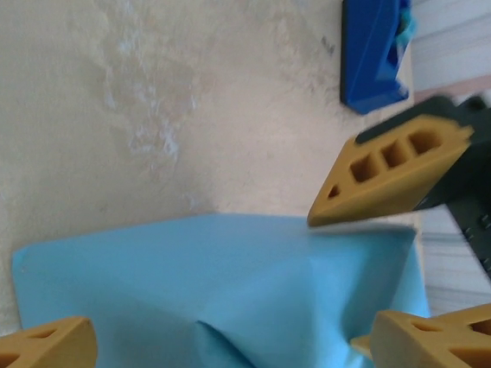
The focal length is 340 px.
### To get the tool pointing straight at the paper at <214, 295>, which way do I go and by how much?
Left: 0.004 m; up: 0.009 m

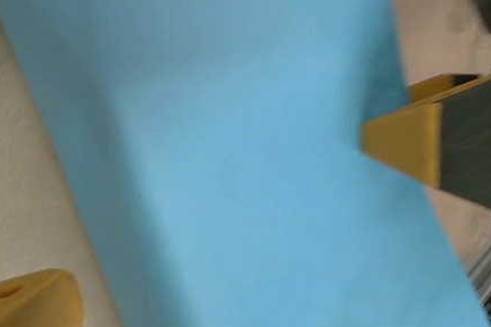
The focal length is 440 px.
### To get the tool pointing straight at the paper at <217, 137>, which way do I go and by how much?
Left: 0.026 m; up: 0.002 m

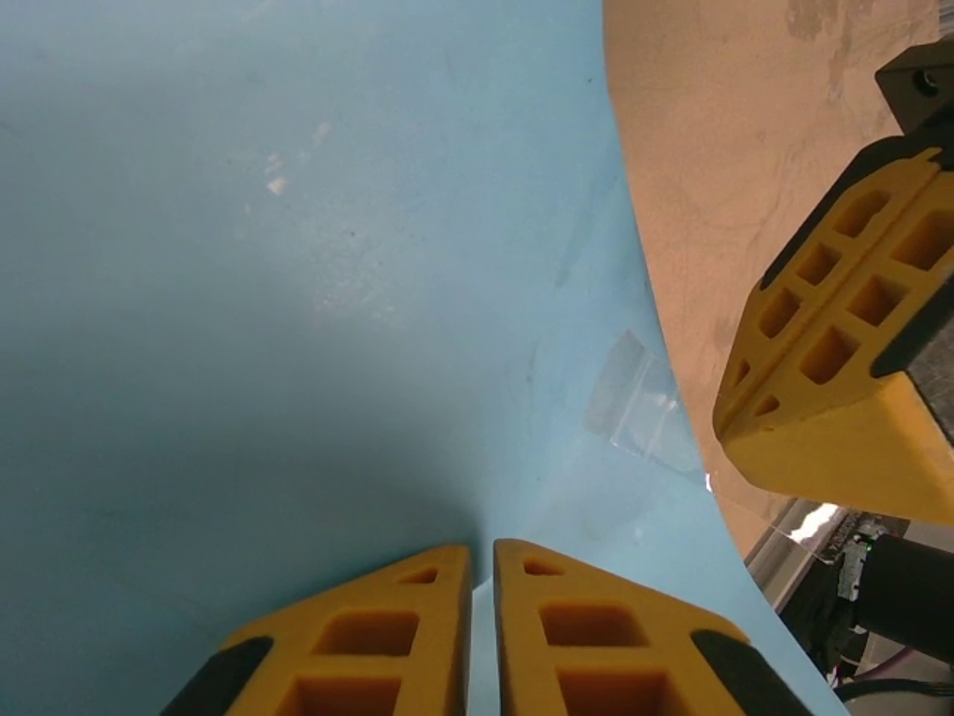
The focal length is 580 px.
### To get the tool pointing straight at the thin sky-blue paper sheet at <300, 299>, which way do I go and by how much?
Left: 0.020 m; up: 0.048 m

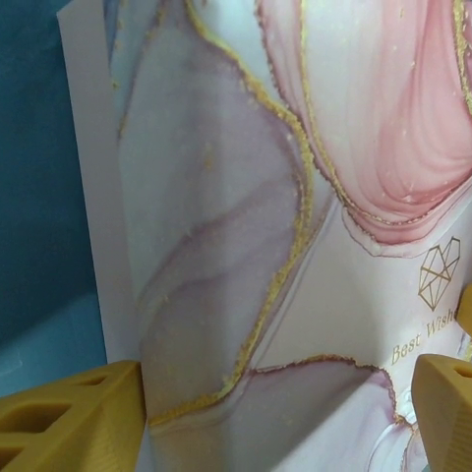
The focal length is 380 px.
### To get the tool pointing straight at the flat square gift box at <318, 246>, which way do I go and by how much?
Right: 0.007 m; up: 0.040 m

